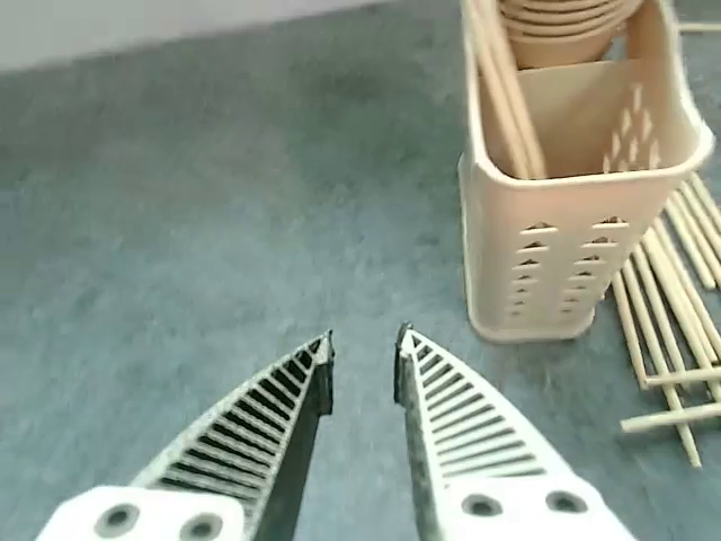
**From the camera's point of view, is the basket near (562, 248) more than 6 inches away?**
Yep.

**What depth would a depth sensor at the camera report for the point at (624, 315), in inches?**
11.6 inches.

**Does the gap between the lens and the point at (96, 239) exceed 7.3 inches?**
Yep.

